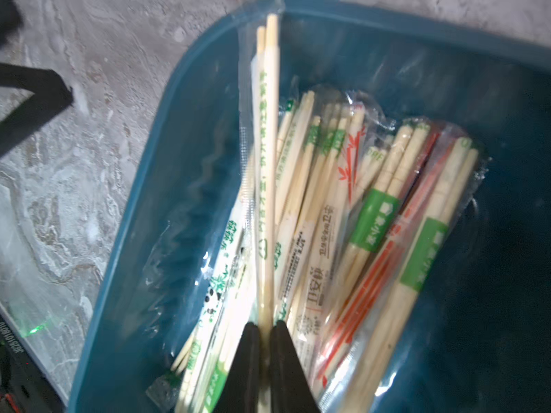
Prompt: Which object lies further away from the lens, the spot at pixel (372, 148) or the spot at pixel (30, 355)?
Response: The spot at pixel (30, 355).

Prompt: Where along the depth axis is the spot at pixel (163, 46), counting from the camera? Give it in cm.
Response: 17.2 centimeters.

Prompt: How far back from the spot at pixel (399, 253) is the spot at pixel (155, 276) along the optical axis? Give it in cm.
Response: 2.5 centimeters.

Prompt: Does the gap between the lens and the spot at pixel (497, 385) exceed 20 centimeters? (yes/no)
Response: No.

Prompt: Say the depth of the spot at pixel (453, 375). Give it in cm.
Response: 10.5 centimeters.

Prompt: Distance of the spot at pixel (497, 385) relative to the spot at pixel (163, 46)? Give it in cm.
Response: 25.6 centimeters.

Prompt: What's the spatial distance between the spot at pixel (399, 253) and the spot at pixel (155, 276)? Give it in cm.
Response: 13.1 centimeters.

